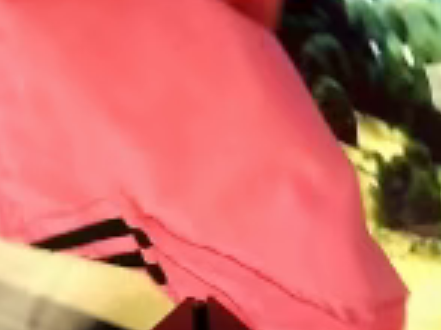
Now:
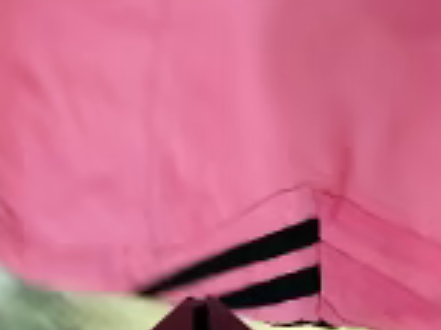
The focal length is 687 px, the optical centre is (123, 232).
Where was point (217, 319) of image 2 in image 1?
on the gripper
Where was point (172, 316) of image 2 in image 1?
on the gripper
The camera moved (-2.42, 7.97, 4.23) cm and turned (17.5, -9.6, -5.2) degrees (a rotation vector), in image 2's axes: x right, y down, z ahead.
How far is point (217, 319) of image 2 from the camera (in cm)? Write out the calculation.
Same point in image 1: it moves with the camera, so can't triangulate
Depth ≈ 15.1 cm
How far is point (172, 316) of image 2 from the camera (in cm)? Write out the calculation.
Same point in image 1: it moves with the camera, so can't triangulate
Depth ≈ 15.3 cm
